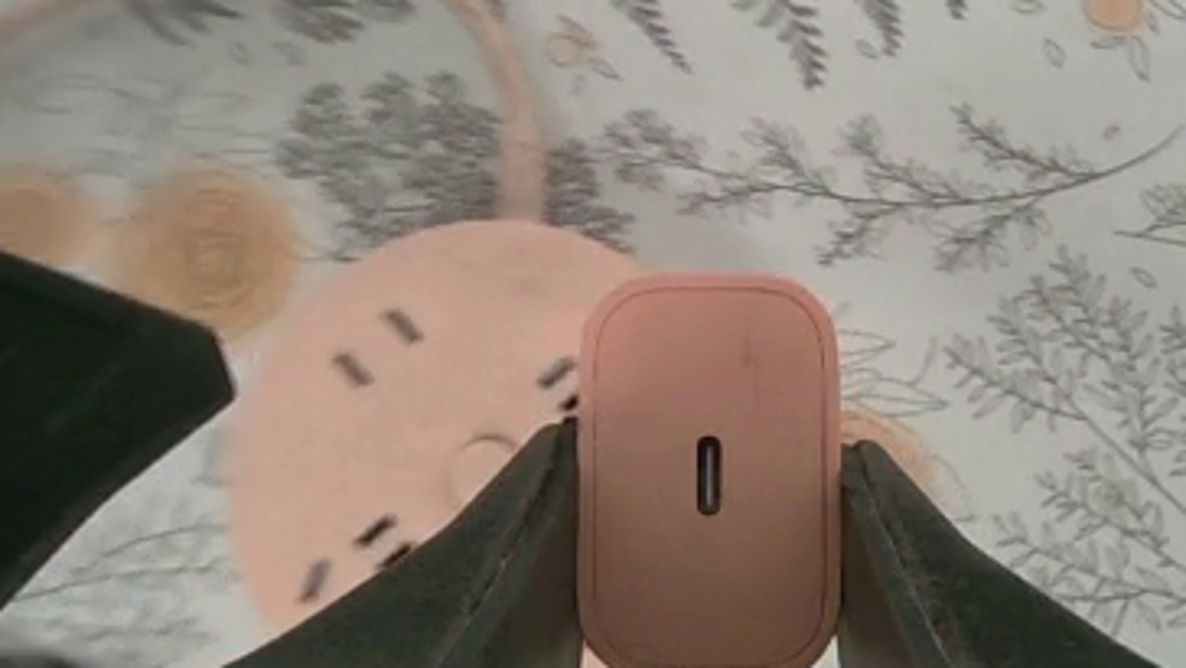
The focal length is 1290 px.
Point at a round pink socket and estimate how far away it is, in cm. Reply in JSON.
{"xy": [408, 379], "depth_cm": 24.8}
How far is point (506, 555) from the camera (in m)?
0.104
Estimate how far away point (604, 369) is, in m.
0.134
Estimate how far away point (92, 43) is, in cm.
28.7
